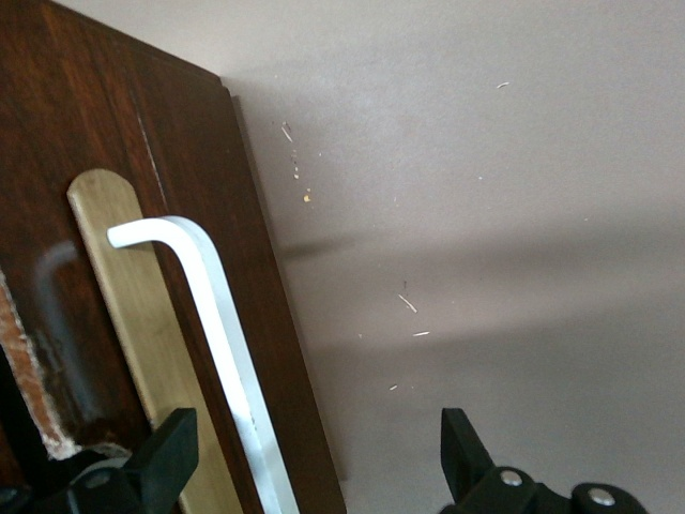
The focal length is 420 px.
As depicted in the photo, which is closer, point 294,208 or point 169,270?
point 169,270

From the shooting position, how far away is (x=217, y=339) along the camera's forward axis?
0.473 feet

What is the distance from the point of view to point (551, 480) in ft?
0.959

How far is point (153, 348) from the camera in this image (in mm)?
151

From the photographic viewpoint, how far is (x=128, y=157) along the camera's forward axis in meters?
0.165

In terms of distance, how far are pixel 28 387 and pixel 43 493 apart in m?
0.031

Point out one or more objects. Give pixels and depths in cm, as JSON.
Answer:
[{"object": "handle", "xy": [230, 354], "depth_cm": 14.4}]

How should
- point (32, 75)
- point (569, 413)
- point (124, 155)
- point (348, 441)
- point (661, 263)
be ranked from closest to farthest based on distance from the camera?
point (32, 75), point (124, 155), point (661, 263), point (569, 413), point (348, 441)

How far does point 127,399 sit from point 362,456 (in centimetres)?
22.6

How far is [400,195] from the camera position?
0.272m

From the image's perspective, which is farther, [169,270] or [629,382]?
[629,382]

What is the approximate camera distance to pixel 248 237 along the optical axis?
26.0 cm

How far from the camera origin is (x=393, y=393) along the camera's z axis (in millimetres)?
303

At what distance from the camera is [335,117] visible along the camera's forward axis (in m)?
0.269

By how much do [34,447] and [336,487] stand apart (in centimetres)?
25.1

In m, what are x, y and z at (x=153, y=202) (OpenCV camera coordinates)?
(-0.081, -0.025, 0.174)

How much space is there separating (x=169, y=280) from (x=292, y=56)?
17.5 cm

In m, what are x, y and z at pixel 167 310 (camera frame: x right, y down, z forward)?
(-0.071, 0.019, 0.164)
